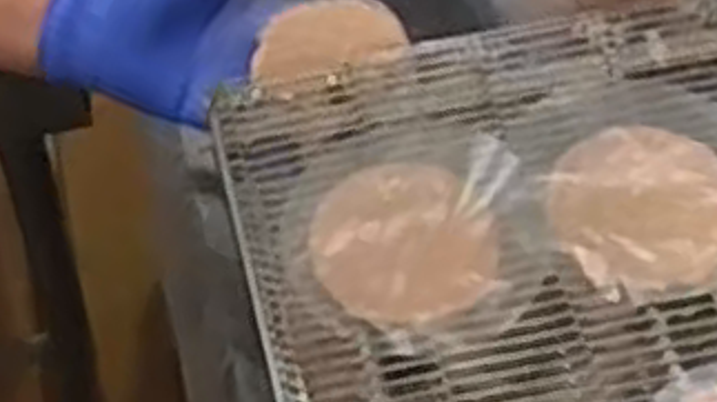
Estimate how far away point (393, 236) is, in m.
0.661
